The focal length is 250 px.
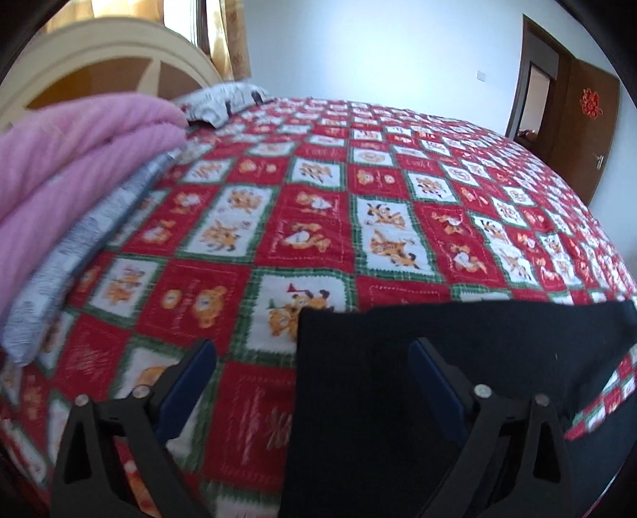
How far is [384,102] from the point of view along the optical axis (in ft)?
5.423

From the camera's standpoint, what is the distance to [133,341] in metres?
0.166

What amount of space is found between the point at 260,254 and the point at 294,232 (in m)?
0.047

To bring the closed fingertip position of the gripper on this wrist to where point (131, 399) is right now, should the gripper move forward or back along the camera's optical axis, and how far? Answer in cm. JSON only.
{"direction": "back", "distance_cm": 7.3}

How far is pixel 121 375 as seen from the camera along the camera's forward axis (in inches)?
5.65

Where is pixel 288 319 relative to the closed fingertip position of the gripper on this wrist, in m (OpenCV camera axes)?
(-0.018, 0.003, 0.061)

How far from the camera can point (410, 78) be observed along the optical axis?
4.739ft

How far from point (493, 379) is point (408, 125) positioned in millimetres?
816

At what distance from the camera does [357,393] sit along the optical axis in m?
0.146

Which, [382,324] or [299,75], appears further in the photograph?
[299,75]

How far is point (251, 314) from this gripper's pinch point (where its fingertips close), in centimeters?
8.0

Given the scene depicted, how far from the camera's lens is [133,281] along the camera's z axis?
21.0 centimetres

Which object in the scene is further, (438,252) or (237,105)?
(237,105)

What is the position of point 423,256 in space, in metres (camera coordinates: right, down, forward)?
(0.124, -0.017, 0.249)

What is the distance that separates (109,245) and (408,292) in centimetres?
37.8

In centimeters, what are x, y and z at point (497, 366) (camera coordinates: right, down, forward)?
(15.5, 7.9, 14.7)

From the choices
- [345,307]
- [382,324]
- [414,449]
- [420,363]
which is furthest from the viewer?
[345,307]

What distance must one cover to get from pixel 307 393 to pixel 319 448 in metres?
0.039

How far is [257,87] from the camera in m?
0.850

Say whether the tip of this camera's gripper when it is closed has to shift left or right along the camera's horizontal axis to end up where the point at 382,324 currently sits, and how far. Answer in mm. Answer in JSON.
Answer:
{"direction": "right", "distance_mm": 54}

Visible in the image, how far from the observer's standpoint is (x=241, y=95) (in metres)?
0.726

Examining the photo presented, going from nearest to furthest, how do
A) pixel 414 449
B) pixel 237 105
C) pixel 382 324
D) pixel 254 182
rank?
pixel 414 449
pixel 382 324
pixel 254 182
pixel 237 105

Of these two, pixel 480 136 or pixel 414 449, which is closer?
pixel 414 449

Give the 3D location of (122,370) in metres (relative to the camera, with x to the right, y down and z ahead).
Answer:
(-0.159, 0.084, 0.146)

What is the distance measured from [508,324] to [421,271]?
0.111m

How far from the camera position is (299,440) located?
0.125 m

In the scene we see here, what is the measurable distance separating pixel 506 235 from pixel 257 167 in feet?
1.408
